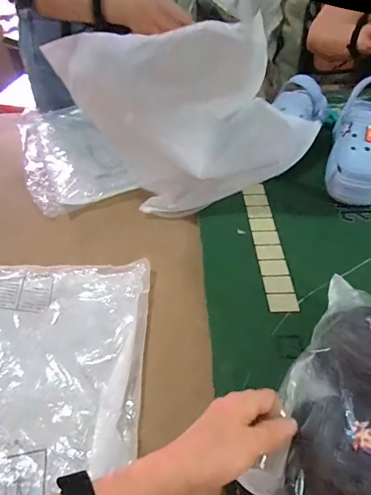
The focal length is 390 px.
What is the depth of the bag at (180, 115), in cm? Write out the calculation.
Opposite edges: (85, 33), (184, 216)
Real size ≈ 31.0 cm
Size in the image = √((184 − 85)² + (216 − 33)²) = 208 px
Depth = focal length × real size / size in the image = 390 × 31.0 / 208 = 58.1 cm
